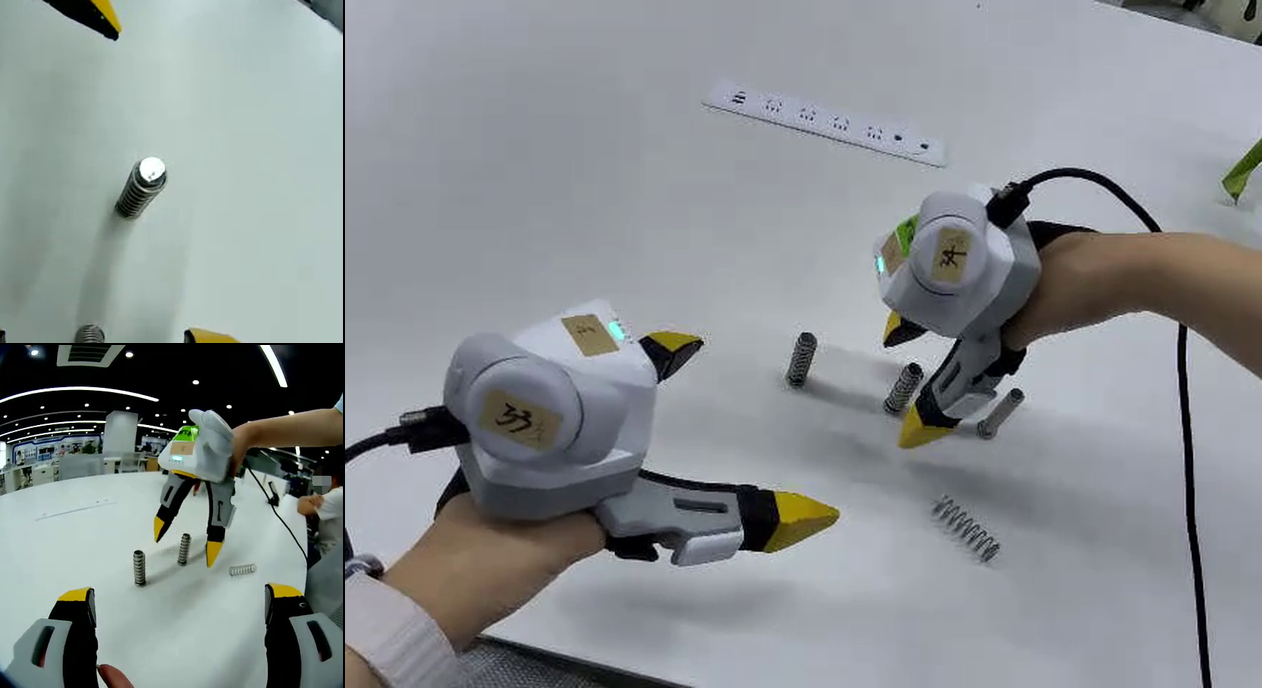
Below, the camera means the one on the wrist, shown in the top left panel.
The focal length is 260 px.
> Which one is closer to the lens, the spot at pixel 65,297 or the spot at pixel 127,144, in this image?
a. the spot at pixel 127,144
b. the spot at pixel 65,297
b.
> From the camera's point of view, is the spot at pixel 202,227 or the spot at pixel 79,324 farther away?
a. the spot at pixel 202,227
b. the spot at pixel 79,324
a.
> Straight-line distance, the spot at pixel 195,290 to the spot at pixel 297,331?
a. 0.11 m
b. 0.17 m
a.
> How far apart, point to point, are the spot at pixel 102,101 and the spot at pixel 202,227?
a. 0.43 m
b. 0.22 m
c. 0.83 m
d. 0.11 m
d.
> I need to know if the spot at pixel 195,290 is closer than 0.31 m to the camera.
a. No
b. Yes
b.
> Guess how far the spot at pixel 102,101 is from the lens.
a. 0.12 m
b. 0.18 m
b.
